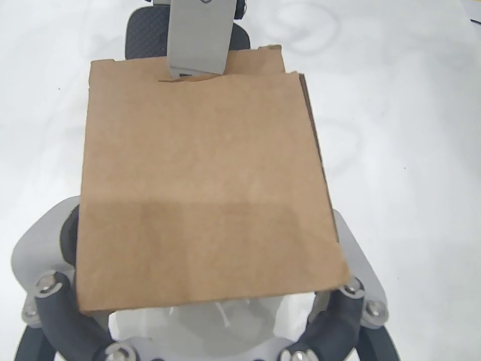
Do you know how wide the cardboard is, in cm? Just the number. 7.8
depth from camera for the cardboard
Report lengths in cm. Just the number. 7.4
